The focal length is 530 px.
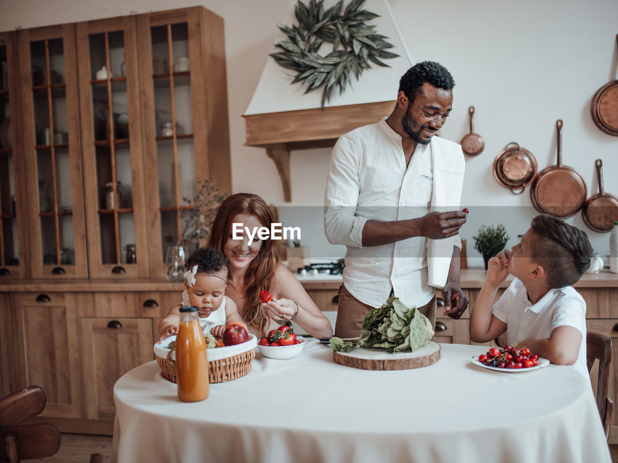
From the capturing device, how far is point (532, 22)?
2.79 metres

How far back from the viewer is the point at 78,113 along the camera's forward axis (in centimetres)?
321

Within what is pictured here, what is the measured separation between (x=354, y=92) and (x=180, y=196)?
1203 mm

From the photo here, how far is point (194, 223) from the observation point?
306 centimetres

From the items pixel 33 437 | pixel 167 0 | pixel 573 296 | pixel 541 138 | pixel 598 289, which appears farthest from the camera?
pixel 167 0

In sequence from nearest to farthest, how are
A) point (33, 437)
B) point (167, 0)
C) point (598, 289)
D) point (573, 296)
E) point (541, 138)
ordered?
1. point (33, 437)
2. point (573, 296)
3. point (598, 289)
4. point (541, 138)
5. point (167, 0)

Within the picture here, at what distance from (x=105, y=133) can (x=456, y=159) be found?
2199mm

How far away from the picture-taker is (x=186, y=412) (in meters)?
1.07

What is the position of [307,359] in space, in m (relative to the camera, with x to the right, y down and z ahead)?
(0.00, 0.35, 1.45)

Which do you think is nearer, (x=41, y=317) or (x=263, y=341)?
(x=263, y=341)

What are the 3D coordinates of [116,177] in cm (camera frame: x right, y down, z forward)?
(-116, -33, 321)

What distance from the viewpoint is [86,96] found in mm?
3179

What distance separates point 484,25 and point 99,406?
293 centimetres

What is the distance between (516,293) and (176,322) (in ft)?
3.38

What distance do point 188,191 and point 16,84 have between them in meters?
1.28

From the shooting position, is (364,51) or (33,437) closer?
(33,437)

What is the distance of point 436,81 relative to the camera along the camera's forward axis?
1741 millimetres

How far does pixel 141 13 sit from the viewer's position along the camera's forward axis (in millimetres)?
3208

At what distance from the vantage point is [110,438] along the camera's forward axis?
2912 millimetres

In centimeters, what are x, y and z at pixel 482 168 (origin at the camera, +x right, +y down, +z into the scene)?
(95, -34, 288)

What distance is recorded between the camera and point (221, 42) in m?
3.22

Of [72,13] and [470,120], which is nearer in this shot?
[470,120]

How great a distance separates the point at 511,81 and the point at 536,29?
11.6 inches
